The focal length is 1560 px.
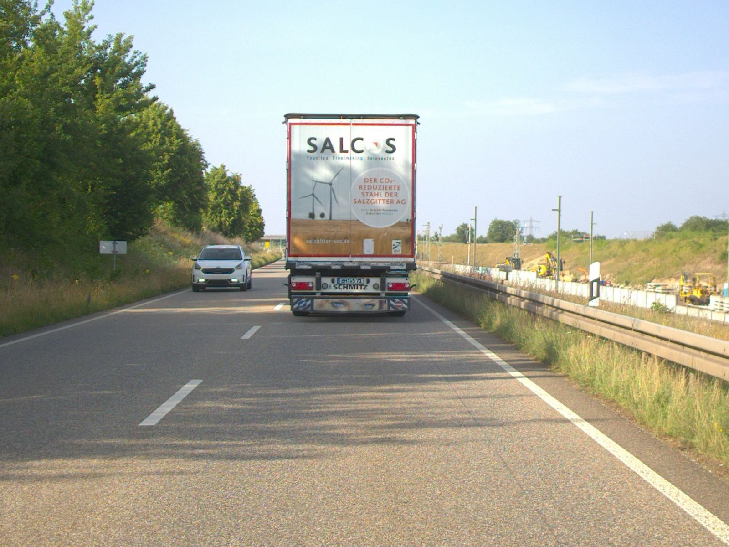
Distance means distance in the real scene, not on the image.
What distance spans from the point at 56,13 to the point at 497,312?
30.1 meters

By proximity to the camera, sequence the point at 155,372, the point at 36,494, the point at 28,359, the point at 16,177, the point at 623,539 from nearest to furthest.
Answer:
the point at 623,539 < the point at 36,494 < the point at 155,372 < the point at 28,359 < the point at 16,177

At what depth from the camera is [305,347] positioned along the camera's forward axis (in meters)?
23.5

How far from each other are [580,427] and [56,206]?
138 ft

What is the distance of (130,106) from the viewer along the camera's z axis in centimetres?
5681

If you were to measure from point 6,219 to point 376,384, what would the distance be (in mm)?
26577

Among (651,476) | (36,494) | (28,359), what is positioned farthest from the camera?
(28,359)

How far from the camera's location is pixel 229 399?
15426 millimetres

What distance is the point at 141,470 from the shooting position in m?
10.6

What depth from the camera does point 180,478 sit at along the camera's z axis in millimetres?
10281

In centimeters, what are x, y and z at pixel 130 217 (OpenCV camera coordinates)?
(-1014, -239, 6752)

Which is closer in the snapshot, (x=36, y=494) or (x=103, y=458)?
(x=36, y=494)

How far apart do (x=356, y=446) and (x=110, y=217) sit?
5194 centimetres

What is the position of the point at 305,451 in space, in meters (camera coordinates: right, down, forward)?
(-0.44, 1.32, 11.72)

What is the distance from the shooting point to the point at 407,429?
13.1 m

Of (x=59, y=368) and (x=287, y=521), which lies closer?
(x=287, y=521)

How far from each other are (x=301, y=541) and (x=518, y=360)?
42.6ft

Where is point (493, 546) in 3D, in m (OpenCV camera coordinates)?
(0.67, 1.41, 8.12)

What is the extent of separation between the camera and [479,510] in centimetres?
907

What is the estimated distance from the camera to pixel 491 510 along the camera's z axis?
915 cm

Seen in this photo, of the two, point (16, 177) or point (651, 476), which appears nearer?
point (651, 476)

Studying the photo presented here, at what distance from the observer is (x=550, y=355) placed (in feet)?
68.2

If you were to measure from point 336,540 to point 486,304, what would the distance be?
24.3 m
